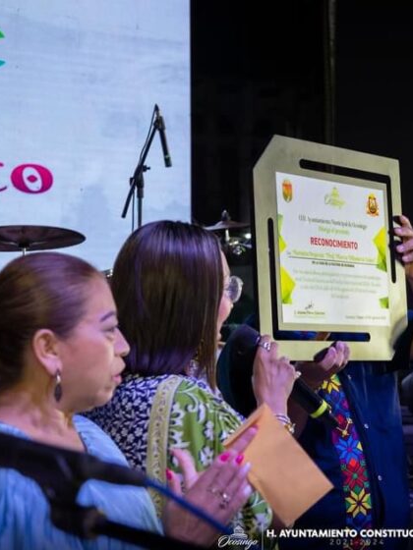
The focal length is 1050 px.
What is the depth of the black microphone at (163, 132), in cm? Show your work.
Opposite edges: (157, 104), (168, 167)
True size across the view: about 28.3 cm
Size in the image = sqrt((168 - 157)^2 + (167 - 104)^2) = 64 px
Distance = focal length * true size / size in the image = 1050 * 28.3 / 64 = 464.3 cm
